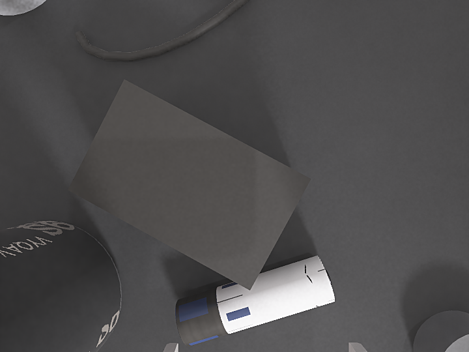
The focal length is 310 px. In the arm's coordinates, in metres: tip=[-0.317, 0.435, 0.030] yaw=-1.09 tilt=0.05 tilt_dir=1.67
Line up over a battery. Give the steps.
Battery: at (255, 304)
Spot straight below the gripper: (261, 320)
Gap right in the image ≈ -0.003 m
Gap up in the image ≈ 0.009 m
Image right, in the arm's axes = (cos(yaw), sin(yaw)) = (cos(-1.09), sin(-1.09)) = (0.462, -0.887)
Image up, in the arm's axes = (-sin(yaw), cos(yaw)) = (0.887, 0.462)
Move = gap right × image right + gap up × image up = -0.003 × (0.462, -0.887) + 0.009 × (0.887, 0.462) = (0.007, 0.007) m
Goal = tip + move = (-0.317, 0.435) + (0.007, 0.007) = (-0.310, 0.442) m
Distance to move = √(0.007² + 0.007²) = 0.010 m
Already lined up (within 0.02 m)? 0.010 < 0.02, so yes
